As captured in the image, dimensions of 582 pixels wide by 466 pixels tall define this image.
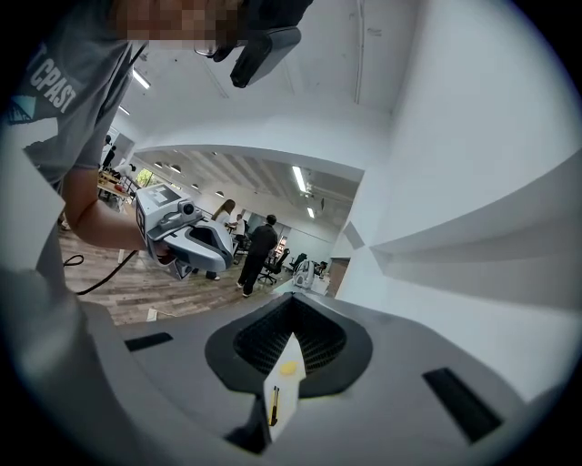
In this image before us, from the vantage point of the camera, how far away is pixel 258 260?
8.656 feet

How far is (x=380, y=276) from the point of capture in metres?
0.759

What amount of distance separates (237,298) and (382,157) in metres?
2.773

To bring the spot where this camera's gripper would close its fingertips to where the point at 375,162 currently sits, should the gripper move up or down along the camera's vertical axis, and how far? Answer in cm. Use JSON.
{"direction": "up", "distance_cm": 61.6}

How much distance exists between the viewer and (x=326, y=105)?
1245mm

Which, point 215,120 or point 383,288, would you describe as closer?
point 383,288

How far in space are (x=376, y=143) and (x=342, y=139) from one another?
1.080 feet

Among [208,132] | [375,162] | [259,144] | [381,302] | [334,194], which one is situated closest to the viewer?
[381,302]

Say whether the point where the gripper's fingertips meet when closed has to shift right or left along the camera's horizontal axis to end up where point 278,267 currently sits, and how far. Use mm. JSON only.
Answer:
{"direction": "left", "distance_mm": 356}

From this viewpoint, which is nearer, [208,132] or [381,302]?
[381,302]

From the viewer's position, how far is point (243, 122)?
4.912 ft

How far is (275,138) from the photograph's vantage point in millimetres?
1297

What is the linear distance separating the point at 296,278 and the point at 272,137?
5.894 feet

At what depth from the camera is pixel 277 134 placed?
1.302m

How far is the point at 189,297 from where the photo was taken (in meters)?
1.516

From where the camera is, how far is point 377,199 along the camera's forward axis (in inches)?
34.37

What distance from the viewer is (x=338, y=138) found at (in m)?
1.128

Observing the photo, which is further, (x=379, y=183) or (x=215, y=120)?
(x=215, y=120)

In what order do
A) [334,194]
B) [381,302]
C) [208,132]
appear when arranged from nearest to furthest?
[381,302]
[208,132]
[334,194]

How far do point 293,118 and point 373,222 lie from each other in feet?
4.595

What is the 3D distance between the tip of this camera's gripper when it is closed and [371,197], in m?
1.012

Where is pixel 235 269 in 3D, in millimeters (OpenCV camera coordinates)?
(-1492, 1085, 3417)

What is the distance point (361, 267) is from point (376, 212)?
38.3cm

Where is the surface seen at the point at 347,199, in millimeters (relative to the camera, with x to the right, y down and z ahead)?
(1257, -662, 2922)

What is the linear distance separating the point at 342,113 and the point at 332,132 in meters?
0.343

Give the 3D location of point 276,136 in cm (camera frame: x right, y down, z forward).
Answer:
(-16.2, -99.9, 130.0)

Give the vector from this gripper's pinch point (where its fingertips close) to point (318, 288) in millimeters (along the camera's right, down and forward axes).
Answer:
(406, 840, 1821)
